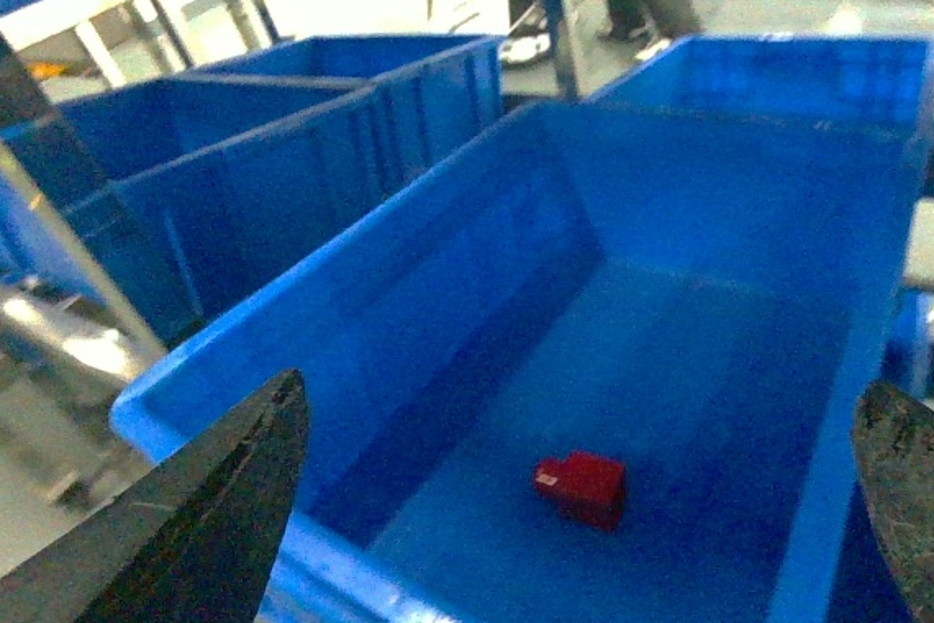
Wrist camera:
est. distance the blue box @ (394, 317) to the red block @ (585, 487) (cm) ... 18.2
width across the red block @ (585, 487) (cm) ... 6.0
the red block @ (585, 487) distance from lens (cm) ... 41.3
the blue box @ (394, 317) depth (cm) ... 48.5
